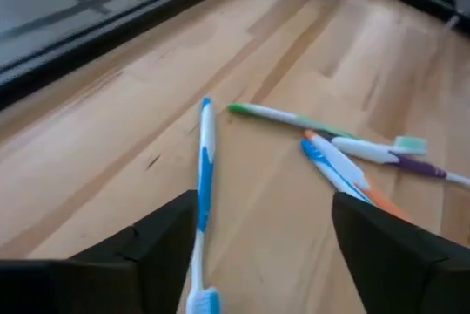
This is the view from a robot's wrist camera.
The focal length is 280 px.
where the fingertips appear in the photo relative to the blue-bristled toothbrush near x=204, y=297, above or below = Above.
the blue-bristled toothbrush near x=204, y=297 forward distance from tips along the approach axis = 20 mm.
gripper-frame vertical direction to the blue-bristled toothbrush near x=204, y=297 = Down.
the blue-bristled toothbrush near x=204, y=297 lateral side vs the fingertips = Left.
